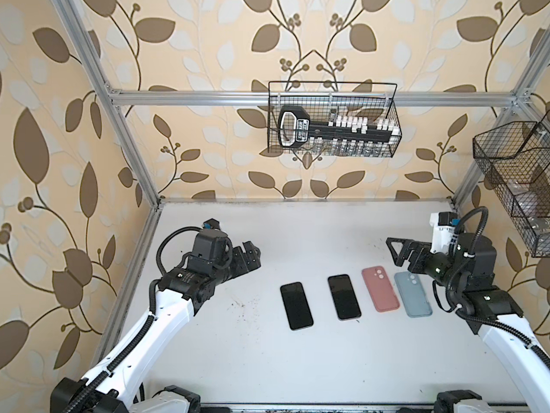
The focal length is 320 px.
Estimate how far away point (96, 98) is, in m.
0.915
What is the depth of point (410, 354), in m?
0.925
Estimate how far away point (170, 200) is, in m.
1.261
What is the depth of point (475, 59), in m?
0.859
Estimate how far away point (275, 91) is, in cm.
92.3
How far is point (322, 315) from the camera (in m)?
0.929
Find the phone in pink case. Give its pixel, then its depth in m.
(346, 306), 0.947 m
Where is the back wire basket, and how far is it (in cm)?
(328, 118), 82.2 cm
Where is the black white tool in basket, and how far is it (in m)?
(295, 128), 0.852 m
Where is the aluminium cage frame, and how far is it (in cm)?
(115, 100), 93.8 cm
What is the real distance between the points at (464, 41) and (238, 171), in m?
0.769
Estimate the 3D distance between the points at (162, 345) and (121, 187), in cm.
74.0
